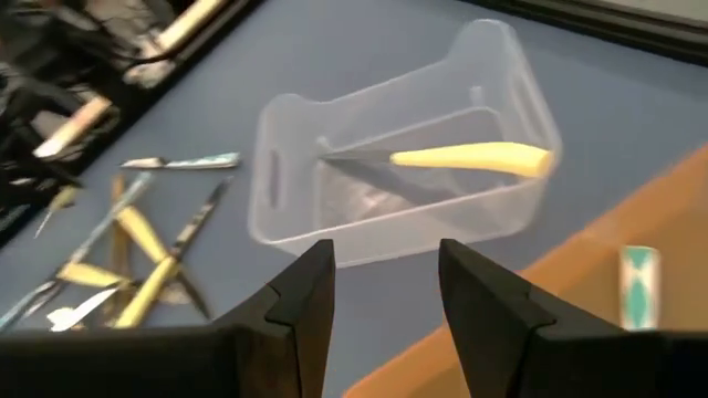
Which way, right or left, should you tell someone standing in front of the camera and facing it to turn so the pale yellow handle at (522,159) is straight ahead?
Left.

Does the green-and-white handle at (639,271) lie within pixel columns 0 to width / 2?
No.

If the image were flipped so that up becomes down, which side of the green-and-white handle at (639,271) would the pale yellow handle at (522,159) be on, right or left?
Left.

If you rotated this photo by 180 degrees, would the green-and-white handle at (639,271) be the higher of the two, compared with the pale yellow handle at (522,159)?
Yes.

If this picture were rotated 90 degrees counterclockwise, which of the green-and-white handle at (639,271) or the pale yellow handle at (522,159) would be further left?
The pale yellow handle.

